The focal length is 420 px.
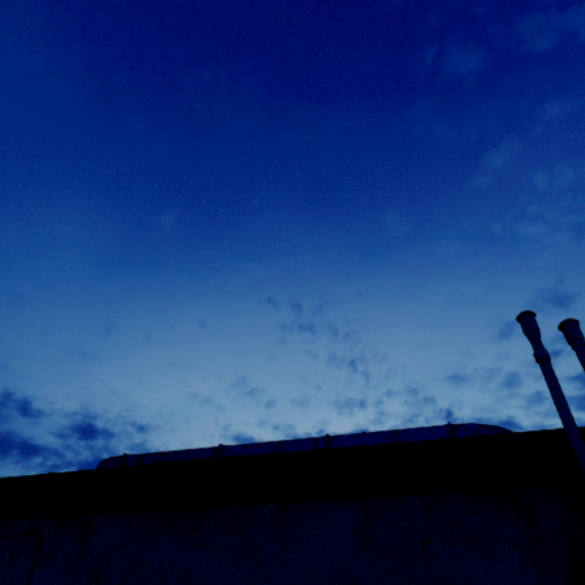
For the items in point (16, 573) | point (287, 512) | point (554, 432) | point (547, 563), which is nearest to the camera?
point (547, 563)

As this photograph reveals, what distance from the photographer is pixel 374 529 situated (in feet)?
6.72

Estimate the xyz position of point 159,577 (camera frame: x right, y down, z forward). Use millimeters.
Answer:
(-736, 1607, 2177)

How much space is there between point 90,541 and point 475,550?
2.19 metres

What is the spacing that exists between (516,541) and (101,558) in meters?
2.27

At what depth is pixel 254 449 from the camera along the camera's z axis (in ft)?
11.8

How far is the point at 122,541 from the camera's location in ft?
7.79

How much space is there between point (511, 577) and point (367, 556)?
0.65m

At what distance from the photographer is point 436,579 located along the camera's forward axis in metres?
1.84

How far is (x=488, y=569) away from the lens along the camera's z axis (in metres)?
1.81

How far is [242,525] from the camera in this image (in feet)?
7.36

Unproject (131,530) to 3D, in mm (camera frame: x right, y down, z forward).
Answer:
(-967, 1469, 2402)

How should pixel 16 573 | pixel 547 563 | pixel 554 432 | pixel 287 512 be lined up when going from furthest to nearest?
pixel 16 573
pixel 287 512
pixel 554 432
pixel 547 563

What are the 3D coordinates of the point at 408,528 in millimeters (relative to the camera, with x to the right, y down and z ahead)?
(593, 1225, 2010)

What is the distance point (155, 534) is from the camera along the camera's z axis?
235 cm

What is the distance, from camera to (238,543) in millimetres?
2183

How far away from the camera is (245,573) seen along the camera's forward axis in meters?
2.07

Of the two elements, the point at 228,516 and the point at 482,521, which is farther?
the point at 228,516

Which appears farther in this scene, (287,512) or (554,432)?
(287,512)

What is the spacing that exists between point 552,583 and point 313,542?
110cm

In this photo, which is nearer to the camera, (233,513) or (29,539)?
(233,513)

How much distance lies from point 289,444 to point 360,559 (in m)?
1.61

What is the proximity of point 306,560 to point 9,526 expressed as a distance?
2042 millimetres
